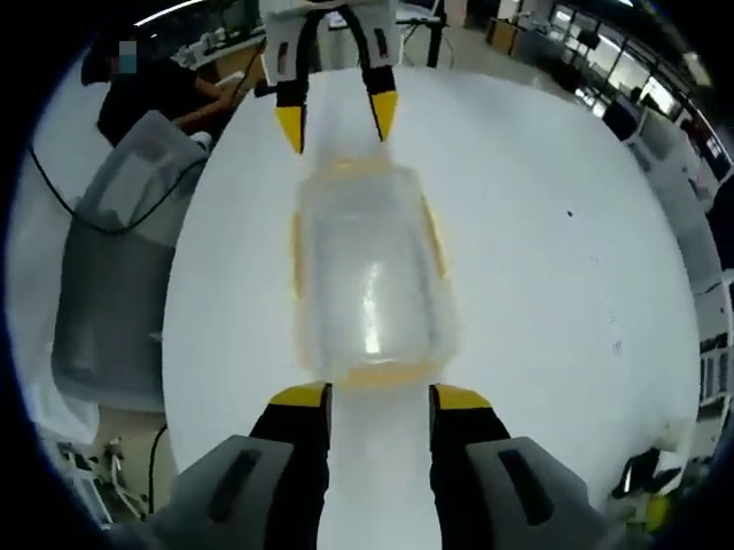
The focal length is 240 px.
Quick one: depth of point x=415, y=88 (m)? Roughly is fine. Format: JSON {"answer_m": 0.38}
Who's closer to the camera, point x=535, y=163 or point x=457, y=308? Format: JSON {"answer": "point x=457, y=308"}
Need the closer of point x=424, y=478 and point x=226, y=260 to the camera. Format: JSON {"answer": "point x=424, y=478"}
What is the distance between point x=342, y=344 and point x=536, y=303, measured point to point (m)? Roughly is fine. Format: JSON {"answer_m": 0.21}
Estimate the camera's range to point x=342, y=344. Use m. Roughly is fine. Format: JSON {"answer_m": 0.22}
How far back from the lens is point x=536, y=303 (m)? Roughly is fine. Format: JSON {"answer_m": 0.23}
